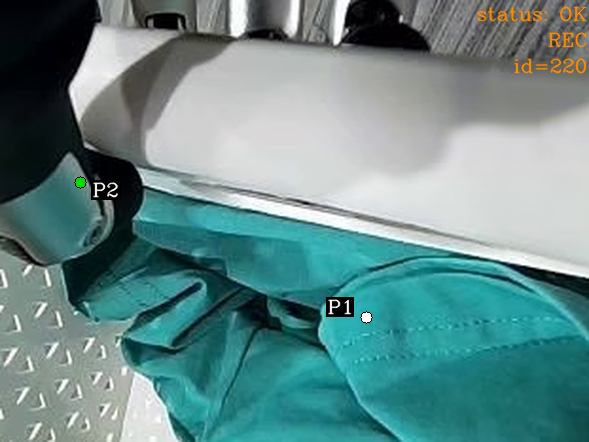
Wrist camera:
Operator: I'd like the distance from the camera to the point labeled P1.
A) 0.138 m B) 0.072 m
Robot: A) 0.138 m
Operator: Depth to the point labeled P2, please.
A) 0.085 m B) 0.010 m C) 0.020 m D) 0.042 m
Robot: A) 0.085 m
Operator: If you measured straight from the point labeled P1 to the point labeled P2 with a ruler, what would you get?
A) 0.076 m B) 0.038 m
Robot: A) 0.076 m
